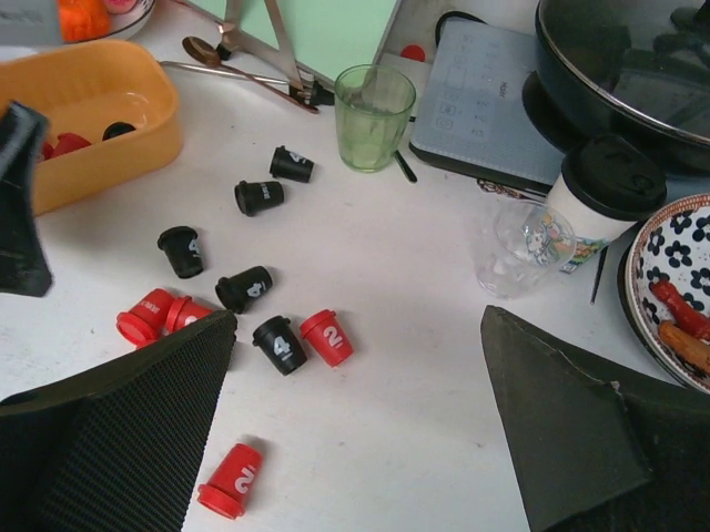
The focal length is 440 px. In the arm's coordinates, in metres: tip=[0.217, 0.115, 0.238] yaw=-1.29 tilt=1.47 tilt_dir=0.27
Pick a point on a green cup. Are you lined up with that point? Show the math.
Green cup: pixel (375, 96)
Going straight down, the gripper lands at: (331, 454)
Error right in the image ≈ 0.035 m
Error up in the image ≈ 0.355 m
Image right, in the arm's axes = (cos(yaw), sin(yaw)) = (cos(-1.29), sin(-1.29)) = (0.277, -0.961)
Image up, in the arm's axes = (-sin(yaw), cos(yaw)) = (0.961, 0.277)
Move = error right × image right + error up × image up = 0.035 × (0.277, -0.961) + 0.355 × (0.961, 0.277) = (0.351, 0.065) m
Goal = tip + move = (0.217, 0.115) + (0.351, 0.065) = (0.568, 0.180) m
Length of the move = √(0.351² + 0.065²) = 0.357 m
Lined up (within 0.02 m)? 0.357 ≥ 0.02, so no
